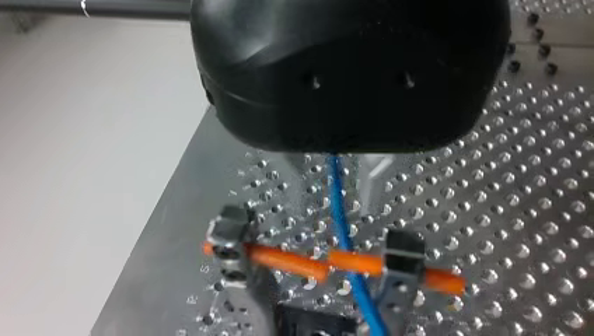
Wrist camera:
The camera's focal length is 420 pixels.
Between point (240, 184) and point (575, 305), the object deeper in the scene is point (240, 184).
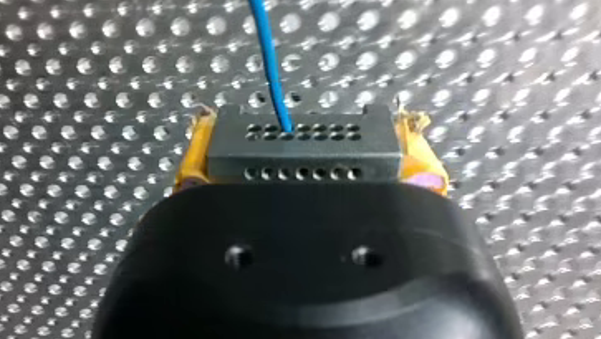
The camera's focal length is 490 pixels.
Between point (361, 144) and point (244, 23), the object deeper in the scene is point (244, 23).
